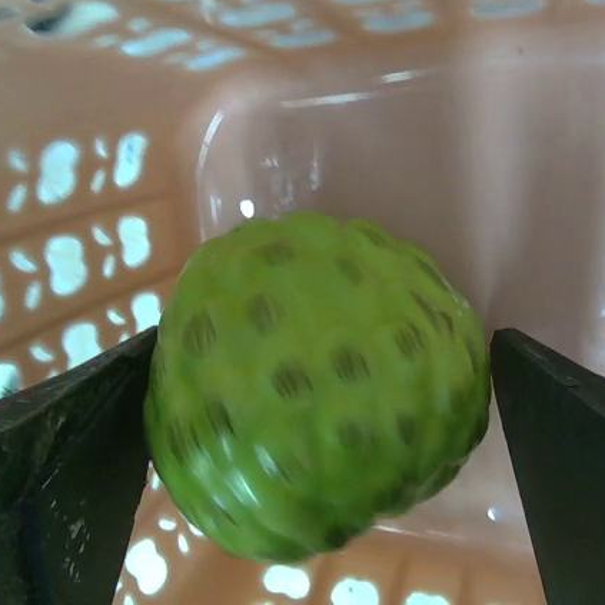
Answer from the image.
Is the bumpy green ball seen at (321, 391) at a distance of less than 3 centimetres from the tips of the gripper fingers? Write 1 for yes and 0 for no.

0

